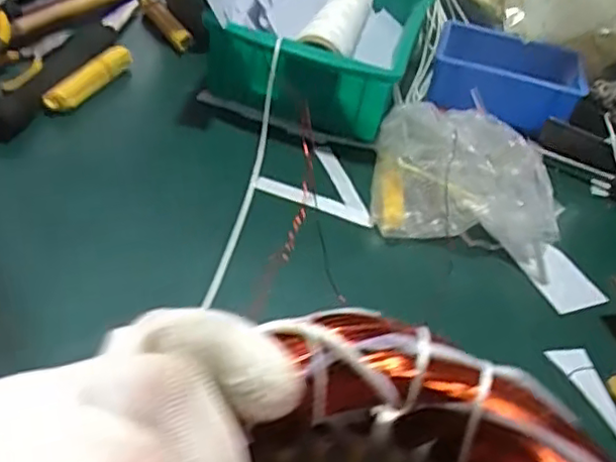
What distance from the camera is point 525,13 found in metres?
0.632

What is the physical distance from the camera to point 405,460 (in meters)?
0.190

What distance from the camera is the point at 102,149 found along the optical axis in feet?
1.743

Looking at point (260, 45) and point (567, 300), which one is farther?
point (260, 45)

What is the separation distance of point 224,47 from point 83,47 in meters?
0.151

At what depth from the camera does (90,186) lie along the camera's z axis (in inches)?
20.76

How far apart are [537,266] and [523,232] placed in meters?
0.028

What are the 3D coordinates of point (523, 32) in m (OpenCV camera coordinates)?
(0.215, -0.198, 0.638)

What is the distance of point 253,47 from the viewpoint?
0.529 meters

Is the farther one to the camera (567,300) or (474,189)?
(474,189)

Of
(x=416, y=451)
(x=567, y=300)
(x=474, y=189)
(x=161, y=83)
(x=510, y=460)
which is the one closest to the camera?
(x=510, y=460)

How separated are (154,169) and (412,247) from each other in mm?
226

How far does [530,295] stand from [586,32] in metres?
0.305

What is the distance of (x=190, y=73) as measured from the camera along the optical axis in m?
0.609

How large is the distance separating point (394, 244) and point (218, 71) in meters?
0.233

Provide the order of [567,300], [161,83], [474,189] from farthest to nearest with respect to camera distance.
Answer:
[161,83]
[474,189]
[567,300]

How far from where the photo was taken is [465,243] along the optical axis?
1.594 ft

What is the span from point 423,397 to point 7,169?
0.433 m

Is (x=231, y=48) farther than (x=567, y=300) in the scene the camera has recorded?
Yes

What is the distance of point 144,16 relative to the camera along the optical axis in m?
0.675

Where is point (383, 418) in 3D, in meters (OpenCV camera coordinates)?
(0.024, 0.059, 0.200)

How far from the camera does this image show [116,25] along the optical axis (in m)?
0.630

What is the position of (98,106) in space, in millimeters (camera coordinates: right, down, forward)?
(-182, -108, 557)
